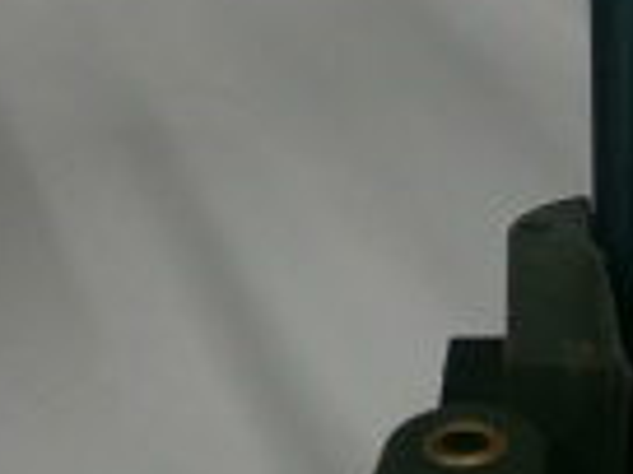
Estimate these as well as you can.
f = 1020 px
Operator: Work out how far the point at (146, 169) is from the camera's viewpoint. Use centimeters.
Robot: around 22.1 centimeters
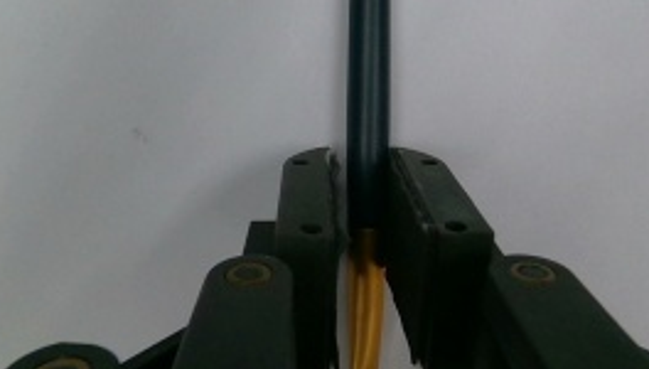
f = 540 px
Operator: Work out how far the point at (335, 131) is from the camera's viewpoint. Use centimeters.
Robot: around 10.6 centimeters
